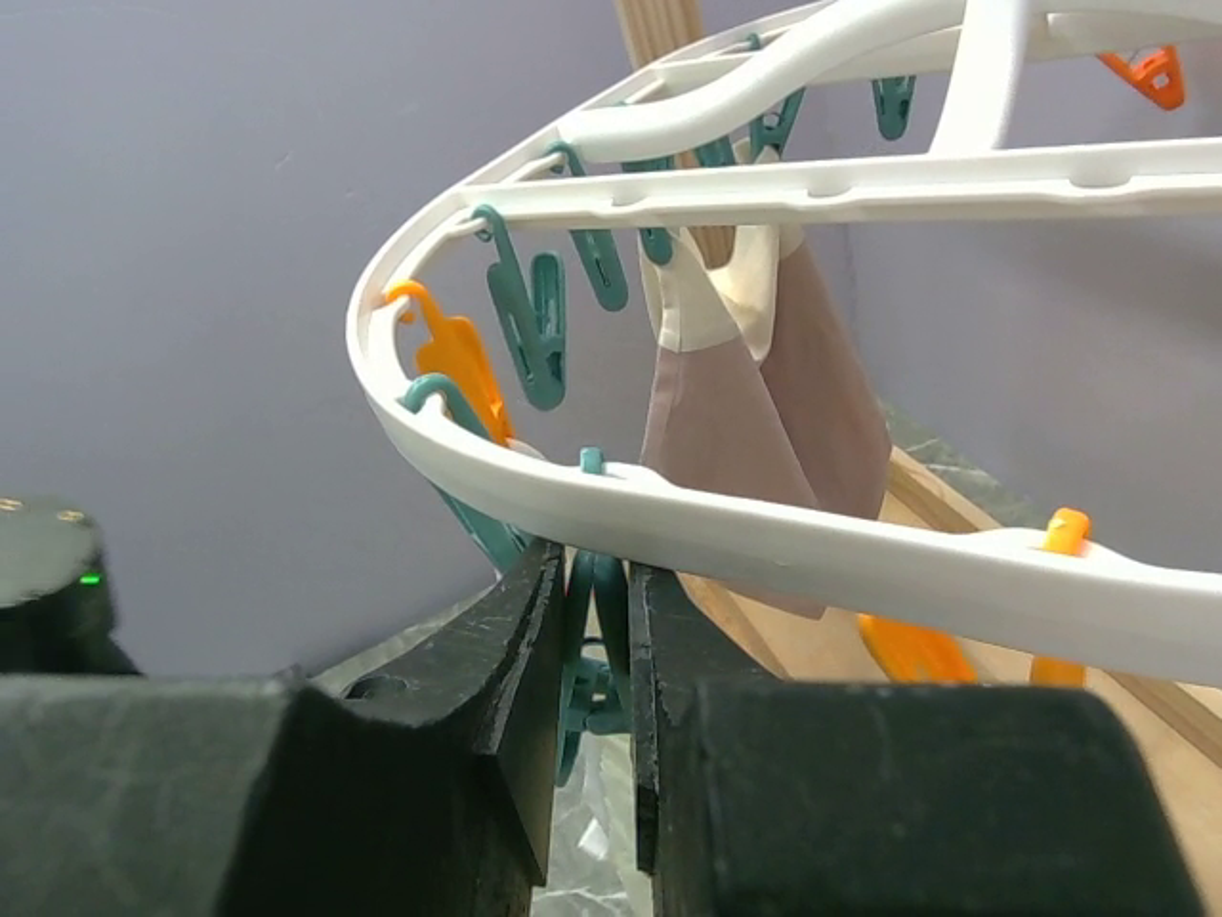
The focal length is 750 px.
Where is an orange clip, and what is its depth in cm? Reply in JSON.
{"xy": [455, 352], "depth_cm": 21.0}
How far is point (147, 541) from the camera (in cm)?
68.2
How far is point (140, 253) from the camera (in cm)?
56.6
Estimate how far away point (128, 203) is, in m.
0.548
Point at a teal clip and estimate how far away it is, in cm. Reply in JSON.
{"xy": [531, 314], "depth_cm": 26.9}
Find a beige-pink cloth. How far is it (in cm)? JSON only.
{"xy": [770, 434], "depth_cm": 29.0}
